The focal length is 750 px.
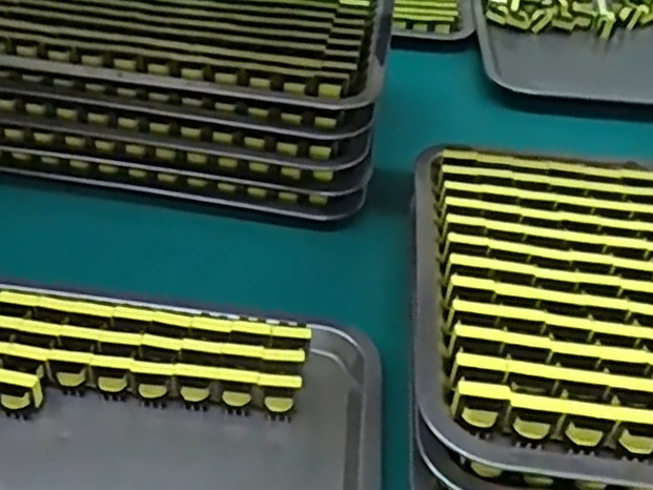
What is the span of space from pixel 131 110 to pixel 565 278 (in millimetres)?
322

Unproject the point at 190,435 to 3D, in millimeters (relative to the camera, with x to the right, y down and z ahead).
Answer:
(-78, 110, 430)

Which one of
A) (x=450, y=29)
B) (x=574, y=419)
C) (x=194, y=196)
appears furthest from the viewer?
(x=450, y=29)

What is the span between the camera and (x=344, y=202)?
58.9 cm

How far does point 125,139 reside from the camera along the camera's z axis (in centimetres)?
56.0

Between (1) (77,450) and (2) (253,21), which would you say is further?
(2) (253,21)

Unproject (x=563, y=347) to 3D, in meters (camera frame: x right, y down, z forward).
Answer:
(0.123, 0.053, 0.401)

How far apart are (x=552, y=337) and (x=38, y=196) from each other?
0.41 meters

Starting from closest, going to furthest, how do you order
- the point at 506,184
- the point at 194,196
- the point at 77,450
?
1. the point at 77,450
2. the point at 506,184
3. the point at 194,196

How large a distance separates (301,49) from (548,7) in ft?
1.59

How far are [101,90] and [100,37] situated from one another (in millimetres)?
38

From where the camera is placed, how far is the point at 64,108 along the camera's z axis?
0.54 m

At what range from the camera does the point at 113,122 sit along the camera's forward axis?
0.56m

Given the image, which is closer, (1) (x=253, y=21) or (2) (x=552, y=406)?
(2) (x=552, y=406)

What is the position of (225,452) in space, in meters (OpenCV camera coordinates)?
(-0.057, 0.117, 0.421)

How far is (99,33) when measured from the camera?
20.72 inches

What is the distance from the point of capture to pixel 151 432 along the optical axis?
16.87 inches

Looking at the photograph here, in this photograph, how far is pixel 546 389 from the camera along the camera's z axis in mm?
376

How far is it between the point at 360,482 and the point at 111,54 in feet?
1.09

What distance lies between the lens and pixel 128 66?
51.0 centimetres

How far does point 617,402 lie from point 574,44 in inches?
24.84

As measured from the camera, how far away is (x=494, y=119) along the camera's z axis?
77.5 cm

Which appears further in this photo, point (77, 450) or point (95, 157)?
point (95, 157)
